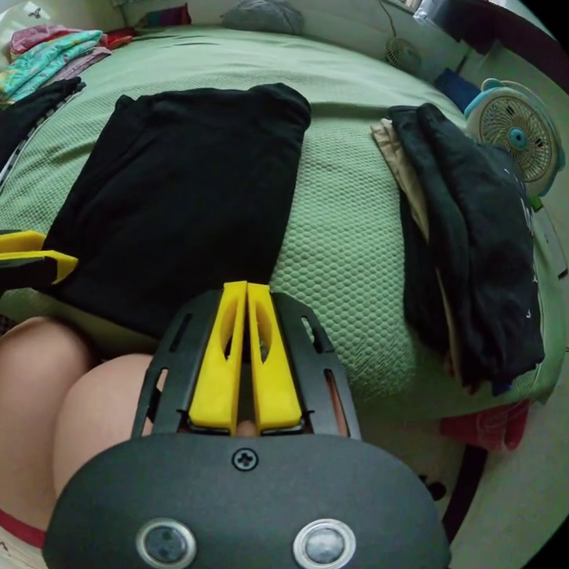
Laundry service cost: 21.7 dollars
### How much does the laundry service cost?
21.7 dollars

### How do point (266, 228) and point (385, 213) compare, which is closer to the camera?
point (266, 228)

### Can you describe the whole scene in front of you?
A bed with a green textured cover has a black piece of clothing laid out flat in the middle, with a pile of dark and beige clothes on the right and more colourful fabrics at the far left. My black gripper with yellow jaws is in the foreground, part of another yellow and black gripper shows at the left edge, and a person's bare knees are at the lower left. A fan with a light blue rim stands beyond the bed on the right.

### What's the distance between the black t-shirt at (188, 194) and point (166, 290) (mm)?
99

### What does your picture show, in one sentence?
It shows a gripper with yellow jaws in front of a green-covered bed where dark clothes are laid out and piled up.

